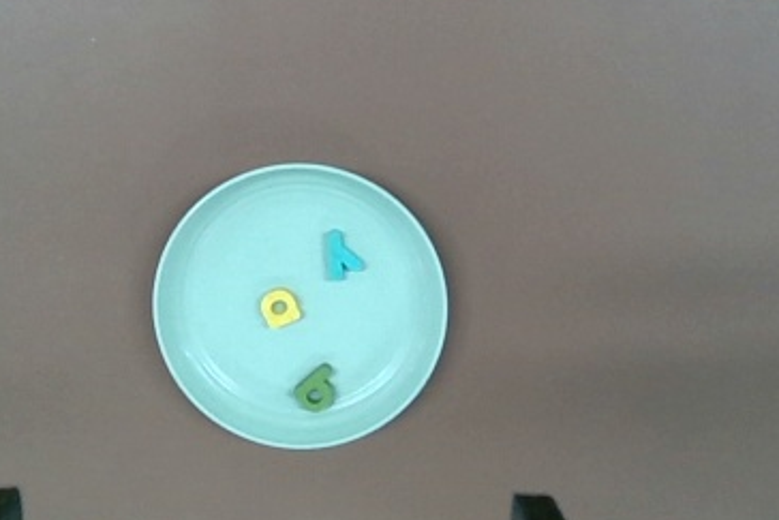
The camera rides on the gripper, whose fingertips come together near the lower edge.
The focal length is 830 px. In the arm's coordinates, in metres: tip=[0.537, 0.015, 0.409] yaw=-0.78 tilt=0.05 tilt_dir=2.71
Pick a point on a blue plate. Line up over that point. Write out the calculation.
Blue plate: pixel (315, 234)
Spot straight below the gripper: (333, 219)
Error right in the image ≈ -0.013 m
Error up in the image ≈ -0.010 m
Image right, in the arm's axes = (cos(yaw), sin(yaw)) = (cos(-0.78), sin(-0.78)) = (0.711, -0.703)
Image up, in the arm's axes = (-sin(yaw), cos(yaw)) = (0.703, 0.711)
Move = error right × image right + error up × image up = -0.013 × (0.711, -0.703) + (-0.010) × (0.703, 0.711) = (-0.016, 0.002) m
Goal = tip + move = (0.537, 0.015) + (-0.016, 0.002) = (0.521, 0.017) m
Length of the move = √((-0.016)² + 0.002²) = 0.016 m
Lined up before moving (within 0.02 m)? 0.016 < 0.02, so yes
